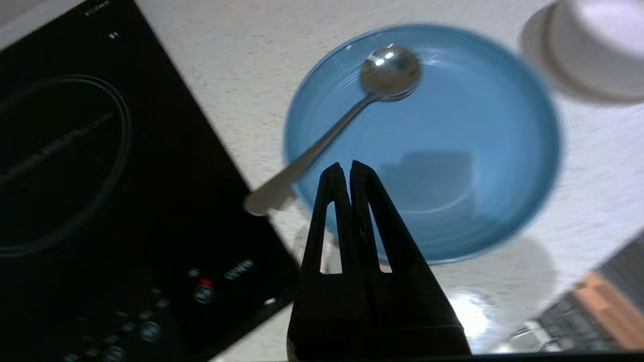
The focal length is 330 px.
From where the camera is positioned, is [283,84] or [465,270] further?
[283,84]

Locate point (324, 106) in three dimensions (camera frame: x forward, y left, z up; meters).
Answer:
(0.272, -0.003, 0.066)

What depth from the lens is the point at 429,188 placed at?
0.240m

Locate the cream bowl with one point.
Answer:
(593, 45)

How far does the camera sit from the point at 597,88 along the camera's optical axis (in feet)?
0.823

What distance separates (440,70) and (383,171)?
3.97 inches

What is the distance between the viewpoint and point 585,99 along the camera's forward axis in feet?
0.822

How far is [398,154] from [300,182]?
7.9cm

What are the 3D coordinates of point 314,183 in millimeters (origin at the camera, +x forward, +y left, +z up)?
(254, 6, 2)

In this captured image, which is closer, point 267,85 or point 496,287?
point 496,287

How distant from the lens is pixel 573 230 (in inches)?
8.73

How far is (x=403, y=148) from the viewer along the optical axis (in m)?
0.255

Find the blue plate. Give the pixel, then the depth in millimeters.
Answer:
(452, 165), 242 millimeters

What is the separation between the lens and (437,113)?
0.847 feet

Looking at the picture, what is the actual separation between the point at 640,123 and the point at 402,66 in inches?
7.04

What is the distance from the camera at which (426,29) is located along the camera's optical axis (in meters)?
0.266

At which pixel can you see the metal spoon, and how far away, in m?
(390, 72), 0.263 m

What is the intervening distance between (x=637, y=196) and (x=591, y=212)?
0.031 meters

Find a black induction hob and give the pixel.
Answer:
(100, 177)

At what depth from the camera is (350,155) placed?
260 millimetres
